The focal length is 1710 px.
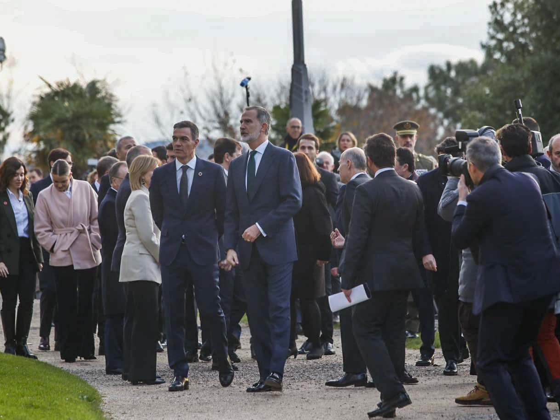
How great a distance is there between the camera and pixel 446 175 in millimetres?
13048

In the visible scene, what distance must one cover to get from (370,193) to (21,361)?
6.35m

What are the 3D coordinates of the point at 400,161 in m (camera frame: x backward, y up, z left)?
(-17.97, 0.50, -1.26)

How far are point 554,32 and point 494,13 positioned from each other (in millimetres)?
8132

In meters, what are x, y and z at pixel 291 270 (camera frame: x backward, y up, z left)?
(-15.22, -0.53, -0.10)

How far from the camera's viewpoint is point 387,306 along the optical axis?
13.4 metres

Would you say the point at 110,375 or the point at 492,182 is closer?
the point at 492,182

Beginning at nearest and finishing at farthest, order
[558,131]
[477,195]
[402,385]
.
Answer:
[477,195], [402,385], [558,131]

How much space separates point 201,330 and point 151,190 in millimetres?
5131

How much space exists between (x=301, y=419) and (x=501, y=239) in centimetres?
282

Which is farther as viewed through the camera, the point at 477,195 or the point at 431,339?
the point at 431,339

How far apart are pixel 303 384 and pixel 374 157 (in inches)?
121

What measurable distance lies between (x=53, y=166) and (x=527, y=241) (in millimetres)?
10290

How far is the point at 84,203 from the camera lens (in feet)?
64.6

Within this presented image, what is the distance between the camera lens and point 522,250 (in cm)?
1053

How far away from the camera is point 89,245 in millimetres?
19468

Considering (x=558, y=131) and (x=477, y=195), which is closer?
(x=477, y=195)

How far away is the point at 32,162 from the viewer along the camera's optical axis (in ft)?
154

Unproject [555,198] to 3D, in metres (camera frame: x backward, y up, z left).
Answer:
(-12.21, 0.08, -1.96)

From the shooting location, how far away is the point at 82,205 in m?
19.7

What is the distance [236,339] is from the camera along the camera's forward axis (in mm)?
20323

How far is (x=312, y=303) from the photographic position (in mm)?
18889

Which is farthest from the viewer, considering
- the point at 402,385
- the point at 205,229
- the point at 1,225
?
the point at 1,225
